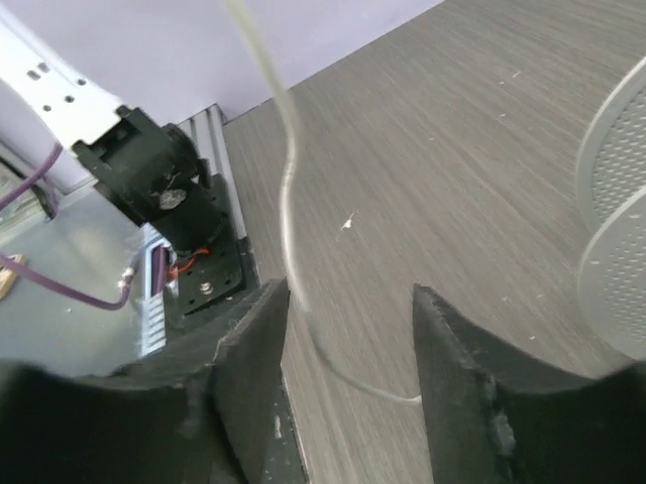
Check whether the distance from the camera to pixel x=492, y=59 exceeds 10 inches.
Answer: yes
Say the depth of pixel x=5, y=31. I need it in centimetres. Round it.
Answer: Estimated at 36 centimetres.
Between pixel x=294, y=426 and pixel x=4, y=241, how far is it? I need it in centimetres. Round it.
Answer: About 64 centimetres, straight-line.
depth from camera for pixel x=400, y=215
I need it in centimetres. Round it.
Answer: The camera is 39 centimetres from pixel x=400, y=215.
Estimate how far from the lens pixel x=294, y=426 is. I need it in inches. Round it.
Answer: It's roughly 12 inches from the lens.
